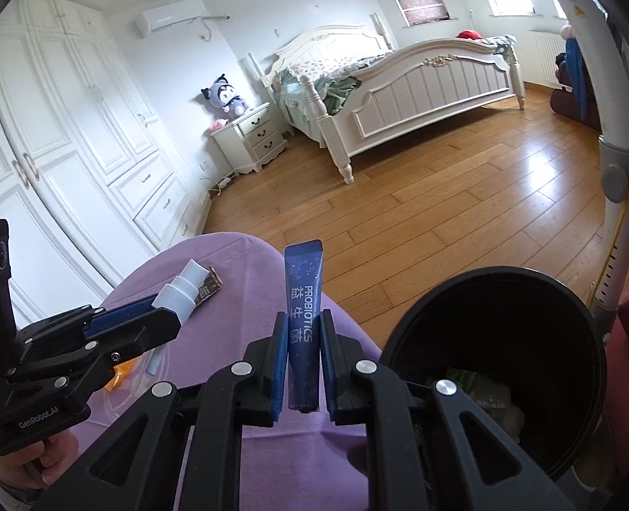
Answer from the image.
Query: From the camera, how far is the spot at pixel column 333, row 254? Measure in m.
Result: 1.12
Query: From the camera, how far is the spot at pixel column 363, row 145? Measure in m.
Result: 1.45
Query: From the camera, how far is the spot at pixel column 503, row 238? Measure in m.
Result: 0.78
